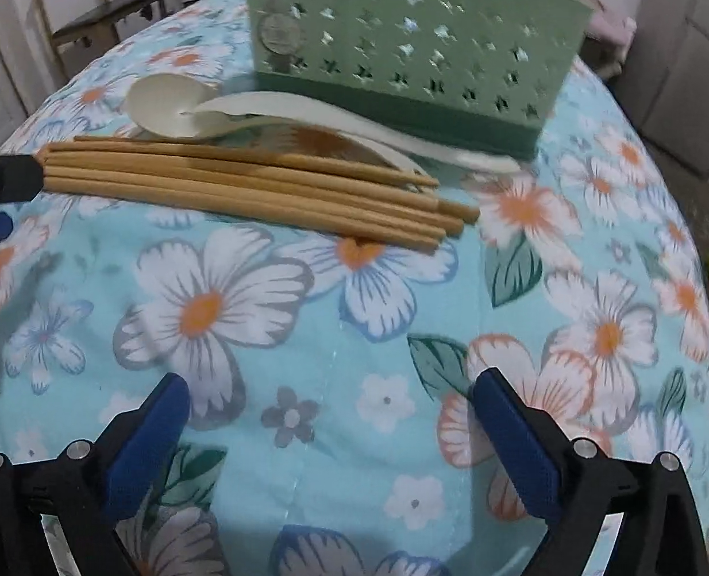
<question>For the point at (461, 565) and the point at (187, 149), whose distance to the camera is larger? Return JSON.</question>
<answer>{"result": "point at (187, 149)"}</answer>
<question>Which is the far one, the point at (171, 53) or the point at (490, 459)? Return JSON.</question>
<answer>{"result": "point at (171, 53)"}</answer>
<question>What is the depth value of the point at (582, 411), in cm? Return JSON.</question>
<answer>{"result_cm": 10.5}</answer>
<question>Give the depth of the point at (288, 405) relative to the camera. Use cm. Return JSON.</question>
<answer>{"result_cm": 10.2}</answer>
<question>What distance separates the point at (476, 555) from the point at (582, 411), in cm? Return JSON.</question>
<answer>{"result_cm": 6.3}</answer>
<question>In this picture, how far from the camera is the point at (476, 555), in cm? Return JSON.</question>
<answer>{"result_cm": 8.0}</answer>
